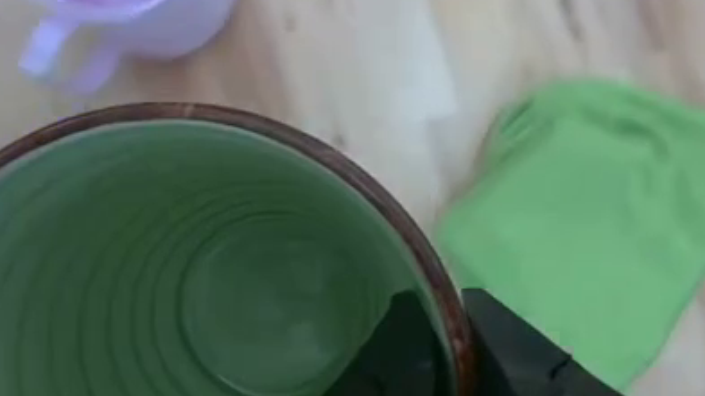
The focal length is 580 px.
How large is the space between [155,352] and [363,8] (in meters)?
0.254

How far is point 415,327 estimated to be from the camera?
0.087 meters

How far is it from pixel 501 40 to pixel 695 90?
123mm

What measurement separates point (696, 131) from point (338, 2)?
22.4 cm

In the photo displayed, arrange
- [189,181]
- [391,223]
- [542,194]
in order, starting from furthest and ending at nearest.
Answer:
1. [542,194]
2. [189,181]
3. [391,223]

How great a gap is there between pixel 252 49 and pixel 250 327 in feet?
0.712

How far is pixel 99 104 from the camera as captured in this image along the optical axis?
34.2 cm

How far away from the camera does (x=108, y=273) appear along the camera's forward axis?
13.1 cm

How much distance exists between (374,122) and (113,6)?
161 mm

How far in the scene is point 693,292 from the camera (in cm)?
33.7

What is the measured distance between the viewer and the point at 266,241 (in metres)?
0.164

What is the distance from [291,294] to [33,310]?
71 millimetres

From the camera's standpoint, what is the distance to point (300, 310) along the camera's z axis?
17.2cm

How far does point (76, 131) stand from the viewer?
0.294 feet

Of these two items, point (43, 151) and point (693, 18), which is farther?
point (693, 18)

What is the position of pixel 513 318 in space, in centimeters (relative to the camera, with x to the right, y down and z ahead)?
(2.5, 1.9, 9.0)

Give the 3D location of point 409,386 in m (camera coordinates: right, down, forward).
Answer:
(0.007, 0.023, 0.069)

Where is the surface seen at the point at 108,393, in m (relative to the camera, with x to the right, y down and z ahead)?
(-0.056, 0.045, 0.134)

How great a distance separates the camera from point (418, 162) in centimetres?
34.3

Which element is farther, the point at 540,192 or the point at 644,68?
the point at 644,68

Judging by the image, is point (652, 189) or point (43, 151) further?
point (652, 189)

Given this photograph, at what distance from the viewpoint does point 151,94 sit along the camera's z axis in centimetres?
34.3

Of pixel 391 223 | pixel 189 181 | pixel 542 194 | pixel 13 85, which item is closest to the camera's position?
pixel 391 223
